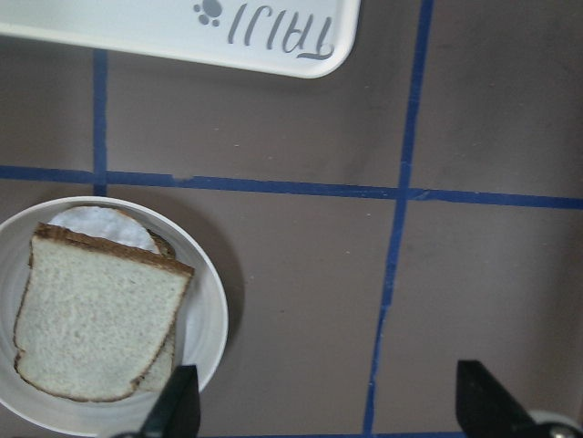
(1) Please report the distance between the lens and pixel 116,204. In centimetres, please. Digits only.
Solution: 31
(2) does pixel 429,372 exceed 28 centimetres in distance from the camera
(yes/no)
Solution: Yes.
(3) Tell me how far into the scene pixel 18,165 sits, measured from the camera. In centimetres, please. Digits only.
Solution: 32
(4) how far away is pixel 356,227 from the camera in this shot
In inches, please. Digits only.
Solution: 14
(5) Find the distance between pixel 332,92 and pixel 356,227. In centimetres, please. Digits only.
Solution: 11
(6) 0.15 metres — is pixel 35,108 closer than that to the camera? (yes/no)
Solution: No.
